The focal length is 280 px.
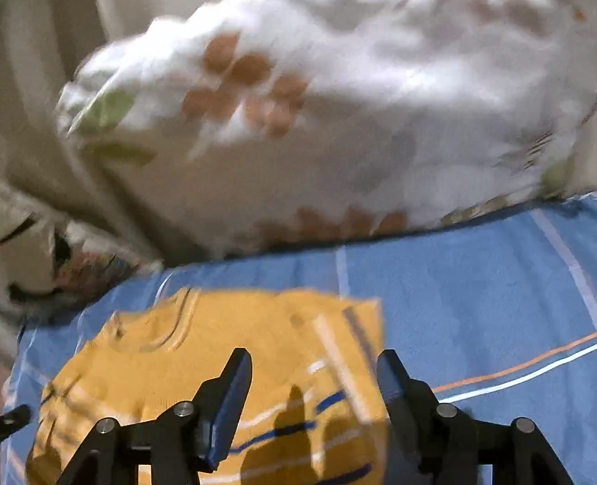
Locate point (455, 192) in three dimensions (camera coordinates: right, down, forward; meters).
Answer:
(0.142, -0.050, 0.229)

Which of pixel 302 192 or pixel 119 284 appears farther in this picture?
pixel 119 284

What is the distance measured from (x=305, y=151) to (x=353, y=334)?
0.434 ft

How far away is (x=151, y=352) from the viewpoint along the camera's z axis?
238 millimetres

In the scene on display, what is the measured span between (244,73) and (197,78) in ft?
0.100

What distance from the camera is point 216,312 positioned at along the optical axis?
0.237 m

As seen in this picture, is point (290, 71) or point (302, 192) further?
point (302, 192)

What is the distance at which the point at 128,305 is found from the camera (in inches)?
12.36

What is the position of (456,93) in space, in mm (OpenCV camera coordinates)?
(99, -102, 146)

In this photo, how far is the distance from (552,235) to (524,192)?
60 mm

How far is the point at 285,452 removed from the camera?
14.8cm

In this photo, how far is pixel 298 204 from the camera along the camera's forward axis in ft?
0.806

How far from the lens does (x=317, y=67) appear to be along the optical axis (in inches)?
5.75

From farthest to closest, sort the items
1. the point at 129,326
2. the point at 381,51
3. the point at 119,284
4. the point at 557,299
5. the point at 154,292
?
the point at 119,284
the point at 154,292
the point at 129,326
the point at 557,299
the point at 381,51

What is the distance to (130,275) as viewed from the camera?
0.376 meters

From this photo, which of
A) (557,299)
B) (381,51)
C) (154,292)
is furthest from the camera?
(154,292)

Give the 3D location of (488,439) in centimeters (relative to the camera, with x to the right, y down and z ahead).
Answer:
(5.5, 5.5, 5.3)

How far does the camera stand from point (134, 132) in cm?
18.0

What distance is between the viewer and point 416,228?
0.259 m

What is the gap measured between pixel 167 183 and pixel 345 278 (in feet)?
0.592

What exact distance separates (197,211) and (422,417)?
25.8 centimetres

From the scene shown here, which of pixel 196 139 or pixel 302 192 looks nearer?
pixel 196 139

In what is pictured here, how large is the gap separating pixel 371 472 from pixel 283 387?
0.283 feet
